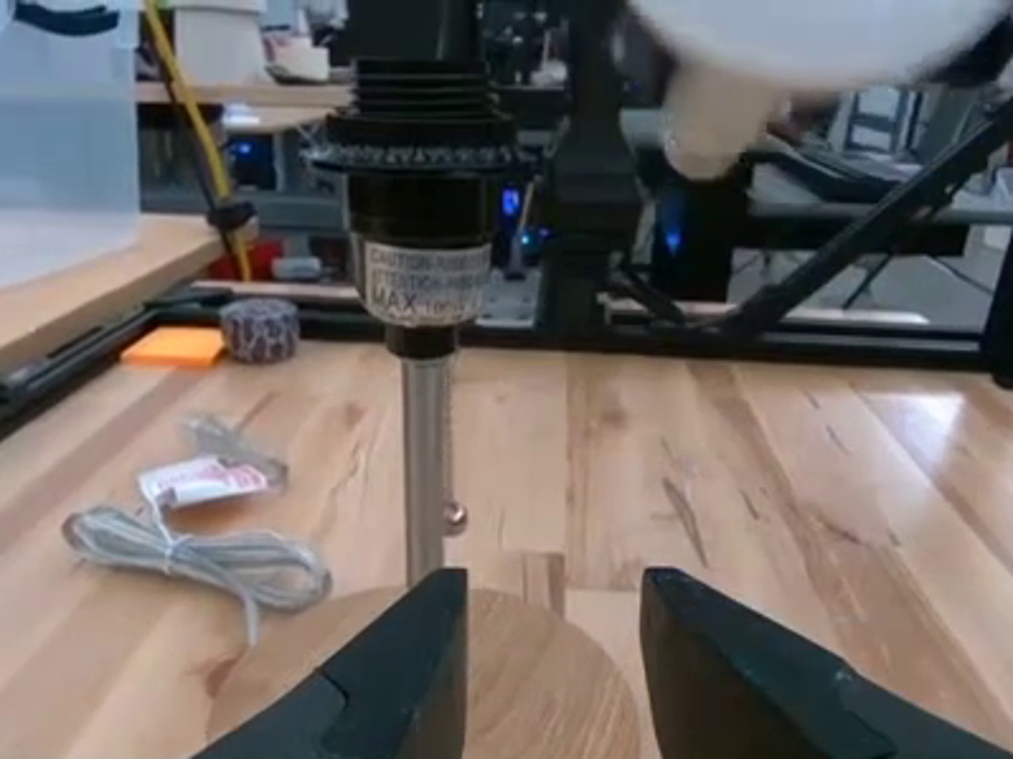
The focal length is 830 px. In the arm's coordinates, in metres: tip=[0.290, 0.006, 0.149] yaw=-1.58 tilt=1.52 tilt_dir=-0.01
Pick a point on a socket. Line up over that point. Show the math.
Socket: at (427, 176)
Where the gripper would land: below the picture
Error right in the picture ≈ -0.026 m
Error up in the picture ≈ 0.107 m
Picture right, in the arm's axes = (cos(yaw), sin(yaw)) = (cos(-1.58), sin(-1.58)) = (-0.009, -1.000)
Picture up, in the arm's axes = (-sin(yaw), cos(yaw)) = (1.000, -0.009)
Move = error right · picture right + error up · picture up = -0.026 · (-0.009, -1.000) + 0.107 · (1.000, -0.009) = (0.107, 0.025) m
Goal = tip + move = (0.290, 0.006) + (0.107, 0.025) = (0.397, 0.031) m
Distance to move = √(0.107² + 0.025²) = 0.110 m
Lined up before moving (within 0.02 m)? 0.110 ≥ 0.02, so no
